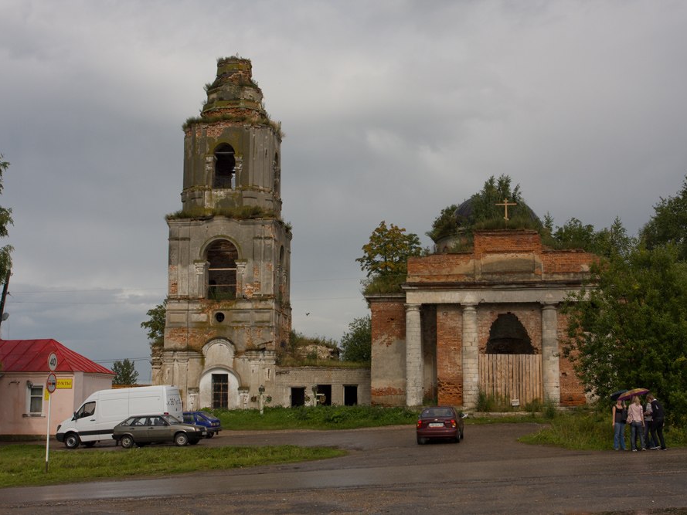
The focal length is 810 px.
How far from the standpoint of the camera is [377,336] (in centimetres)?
3623

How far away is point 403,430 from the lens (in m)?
29.6

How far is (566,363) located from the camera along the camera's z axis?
33604 millimetres

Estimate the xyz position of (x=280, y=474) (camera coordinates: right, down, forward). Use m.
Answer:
(-1.32, 4.52, 16.81)

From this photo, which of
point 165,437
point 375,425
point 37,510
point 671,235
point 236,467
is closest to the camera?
point 37,510

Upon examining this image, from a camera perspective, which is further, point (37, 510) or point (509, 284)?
point (509, 284)

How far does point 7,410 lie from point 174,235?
11939mm

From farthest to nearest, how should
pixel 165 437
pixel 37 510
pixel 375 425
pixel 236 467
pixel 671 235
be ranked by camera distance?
pixel 671 235
pixel 375 425
pixel 165 437
pixel 236 467
pixel 37 510

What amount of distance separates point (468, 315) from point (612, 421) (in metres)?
11.8

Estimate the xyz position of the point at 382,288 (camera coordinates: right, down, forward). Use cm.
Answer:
(179, 140, 3657)

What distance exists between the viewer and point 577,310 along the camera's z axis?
24070 mm

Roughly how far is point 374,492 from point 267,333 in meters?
25.3

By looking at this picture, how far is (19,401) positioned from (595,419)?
21.2 meters

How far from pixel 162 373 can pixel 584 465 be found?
2629 cm

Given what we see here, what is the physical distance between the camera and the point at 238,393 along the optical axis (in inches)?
1492

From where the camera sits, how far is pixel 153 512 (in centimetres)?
1191

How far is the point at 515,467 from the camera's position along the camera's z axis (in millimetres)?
15983

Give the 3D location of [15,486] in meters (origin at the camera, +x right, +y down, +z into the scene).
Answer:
(-6.92, 4.83, 17.17)

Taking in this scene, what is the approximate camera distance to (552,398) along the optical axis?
33.2m

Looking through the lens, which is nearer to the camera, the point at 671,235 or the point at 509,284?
the point at 509,284

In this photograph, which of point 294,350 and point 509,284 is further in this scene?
point 294,350

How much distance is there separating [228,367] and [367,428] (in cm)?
947

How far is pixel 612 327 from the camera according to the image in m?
21.9
